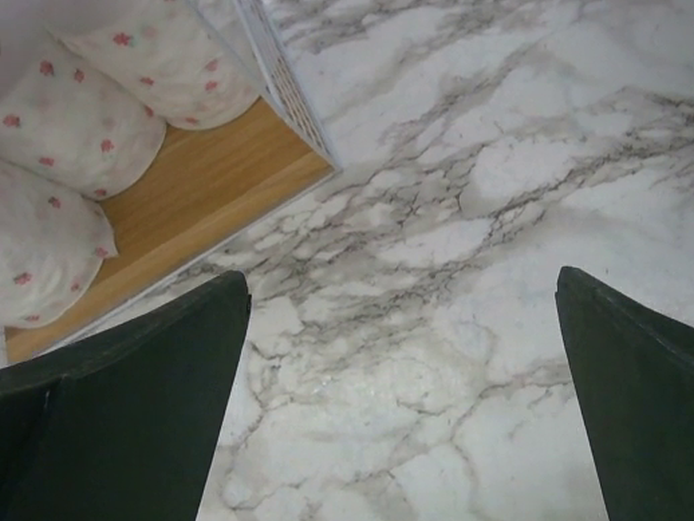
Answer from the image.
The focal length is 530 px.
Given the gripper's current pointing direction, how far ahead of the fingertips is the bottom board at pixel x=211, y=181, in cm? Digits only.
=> 19
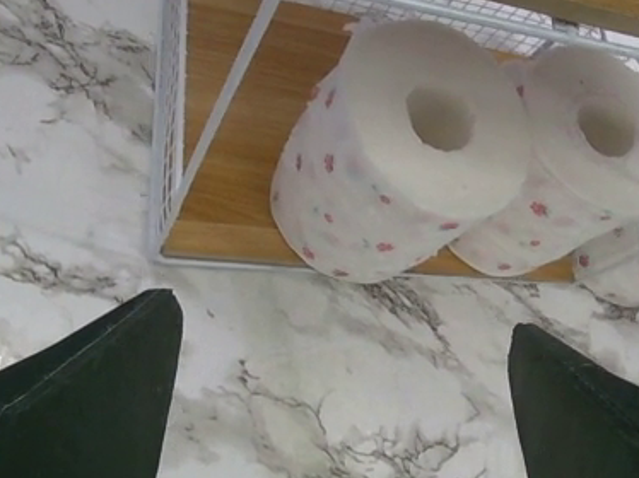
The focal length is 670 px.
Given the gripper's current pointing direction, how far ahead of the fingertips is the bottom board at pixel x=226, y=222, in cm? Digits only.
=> 18
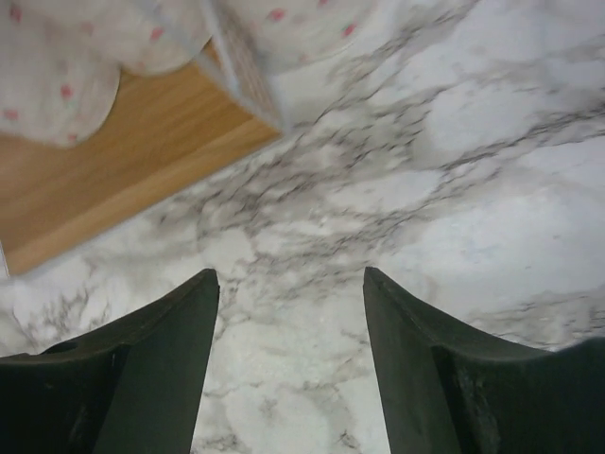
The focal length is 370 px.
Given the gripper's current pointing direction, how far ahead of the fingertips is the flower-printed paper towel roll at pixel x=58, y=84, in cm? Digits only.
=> 17
